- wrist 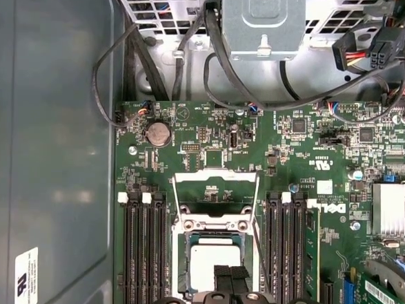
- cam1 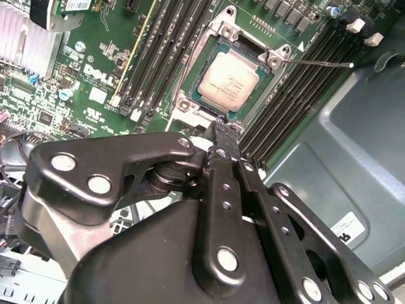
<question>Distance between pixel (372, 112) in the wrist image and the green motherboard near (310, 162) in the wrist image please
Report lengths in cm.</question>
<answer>7.0 cm</answer>
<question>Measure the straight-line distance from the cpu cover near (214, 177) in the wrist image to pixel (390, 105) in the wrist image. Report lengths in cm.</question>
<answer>15.9 cm</answer>
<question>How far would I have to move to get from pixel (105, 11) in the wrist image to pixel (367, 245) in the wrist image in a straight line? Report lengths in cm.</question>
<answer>29.9 cm</answer>
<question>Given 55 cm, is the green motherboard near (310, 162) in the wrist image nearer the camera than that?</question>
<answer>yep</answer>
